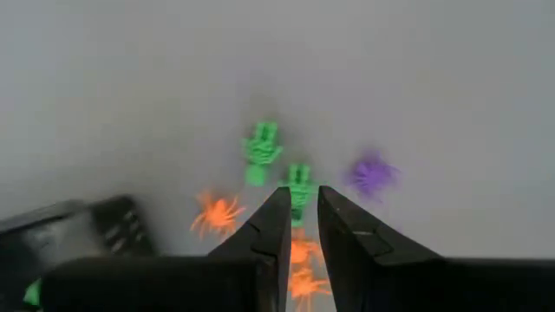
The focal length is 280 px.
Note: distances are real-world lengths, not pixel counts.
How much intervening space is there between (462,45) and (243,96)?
11.5 centimetres

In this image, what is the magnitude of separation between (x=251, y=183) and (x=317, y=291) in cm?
7.7

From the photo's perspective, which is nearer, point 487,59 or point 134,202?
point 487,59

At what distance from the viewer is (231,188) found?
0.160 m

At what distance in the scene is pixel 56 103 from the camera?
6.16 inches

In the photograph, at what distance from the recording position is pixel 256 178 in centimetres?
15.6

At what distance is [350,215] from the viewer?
0.079 m

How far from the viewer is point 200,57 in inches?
5.85

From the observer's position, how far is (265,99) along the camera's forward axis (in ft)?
0.495

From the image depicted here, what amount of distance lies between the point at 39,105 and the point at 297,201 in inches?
6.06

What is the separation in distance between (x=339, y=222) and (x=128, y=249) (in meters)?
0.120

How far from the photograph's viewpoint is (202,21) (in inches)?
5.72

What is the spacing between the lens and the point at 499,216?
155 mm

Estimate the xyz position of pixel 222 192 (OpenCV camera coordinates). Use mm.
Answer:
(-30, 21, 161)

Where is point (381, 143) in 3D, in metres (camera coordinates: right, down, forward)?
(0.057, -0.006, 0.152)

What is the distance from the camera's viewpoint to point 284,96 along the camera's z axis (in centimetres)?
15.0

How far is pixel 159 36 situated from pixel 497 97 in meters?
0.179

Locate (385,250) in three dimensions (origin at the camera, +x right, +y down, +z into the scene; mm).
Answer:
(23, 20, 60)

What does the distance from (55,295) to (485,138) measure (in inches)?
7.13

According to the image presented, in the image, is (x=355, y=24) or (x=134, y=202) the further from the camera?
(x=134, y=202)
